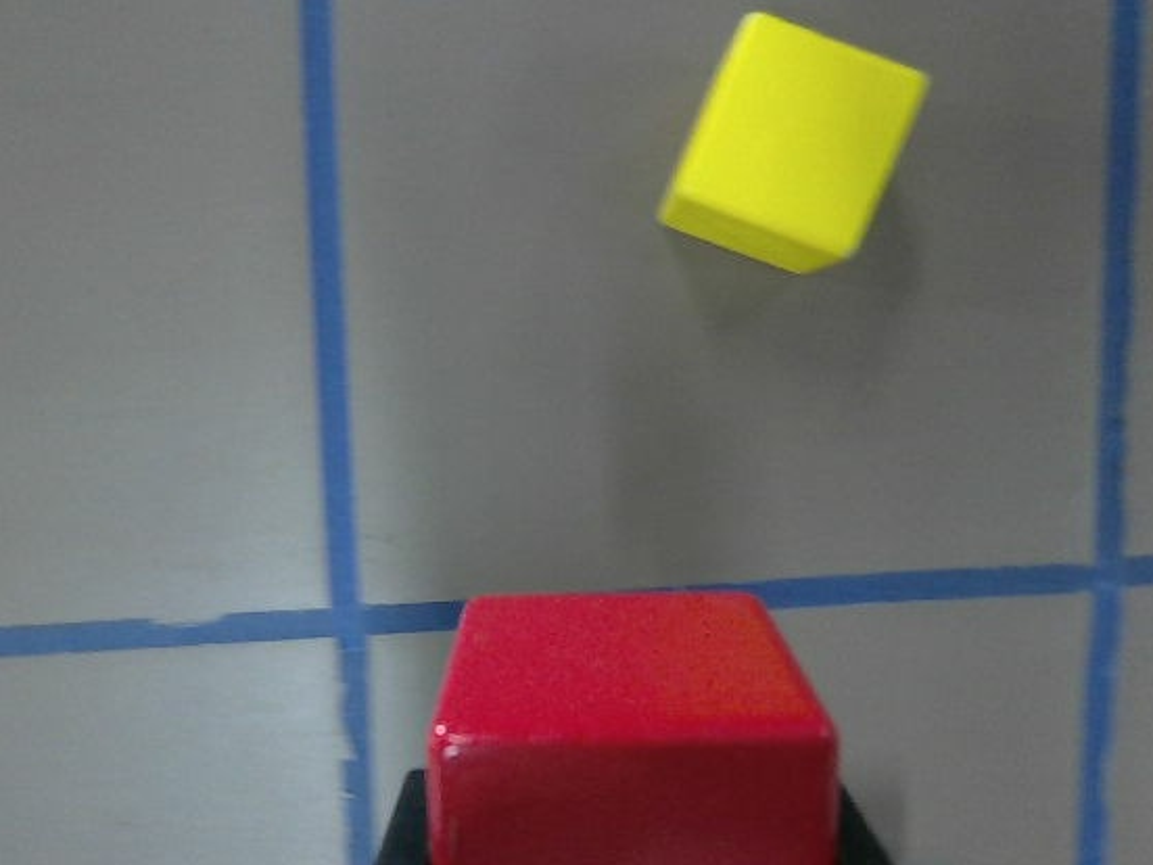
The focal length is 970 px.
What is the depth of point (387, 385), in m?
0.307
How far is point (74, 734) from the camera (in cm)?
32.0
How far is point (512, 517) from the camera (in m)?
0.310
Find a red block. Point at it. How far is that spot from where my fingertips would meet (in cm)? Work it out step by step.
Where the fingertips would meet: pixel (613, 817), depth ≈ 16.0 cm
Red block: pixel (631, 784), depth ≈ 12.3 cm
Ahead = object depth − fingertip depth = 12.3 − 16.0 = -3.7 cm
Right of the fingertips ≈ -0.1 cm
Down from the fingertips ≈ -1.7 cm
Total distance = √(ahead² + right² + down²) = √((-3.7)² + (-0.1)² + (-1.7)²) = 4.1 cm
